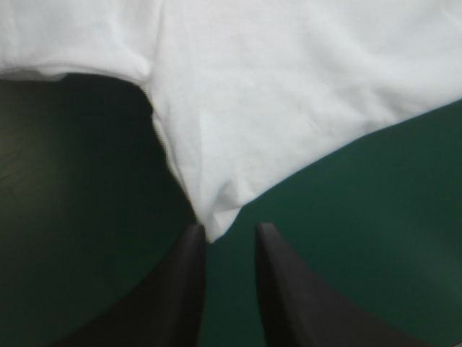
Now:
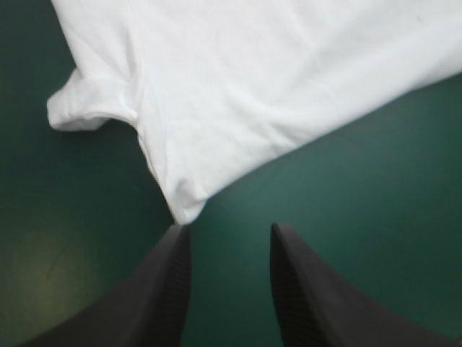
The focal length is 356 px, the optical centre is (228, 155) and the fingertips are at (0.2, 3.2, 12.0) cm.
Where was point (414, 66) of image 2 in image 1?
out of view
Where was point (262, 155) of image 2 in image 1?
[347, 137]
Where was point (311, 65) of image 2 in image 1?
out of view
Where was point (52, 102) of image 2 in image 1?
out of view
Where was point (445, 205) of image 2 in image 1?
out of view
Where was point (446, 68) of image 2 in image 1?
out of view
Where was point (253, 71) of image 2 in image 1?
out of view
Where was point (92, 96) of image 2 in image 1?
[54, 25]
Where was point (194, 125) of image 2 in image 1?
[244, 79]
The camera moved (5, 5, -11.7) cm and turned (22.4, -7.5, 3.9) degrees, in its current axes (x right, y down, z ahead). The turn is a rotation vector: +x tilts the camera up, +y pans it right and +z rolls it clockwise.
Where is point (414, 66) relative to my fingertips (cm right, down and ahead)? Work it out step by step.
In image 1: out of view, so can't triangulate
Depth by eye ≈ 28.8 cm
Right of the camera ≈ 14.9 cm
Down from the camera ≈ -7.1 cm
Offset = (right, down, depth) − fingertips = (14.9, -7.1, 28.8) − (0.2, 3.2, 12.0) = (14.7, -10.3, 16.8) cm
If I closed now, would that point be between the fingertips? no
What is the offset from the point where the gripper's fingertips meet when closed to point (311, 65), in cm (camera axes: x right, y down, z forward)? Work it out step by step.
In image 1: out of view, so can't triangulate
Depth by eye ≈ 28.1 cm
Right of the camera = (x − centre x) × depth ÷ focal length = (311 − 228) × 28.1 ÷ 356 = 6.6 cm
Down from the camera = (y − centre y) × depth ÷ focal length = (65 − 155) × 28.1 ÷ 356 = -7.1 cm
Offset = (right, down, depth) − fingertips = (6.6, -7.1, 28.1) − (0.2, 3.2, 12.0) = (6.4, -10.3, 16.1) cm
If I closed now, would that point be between the fingertips? no
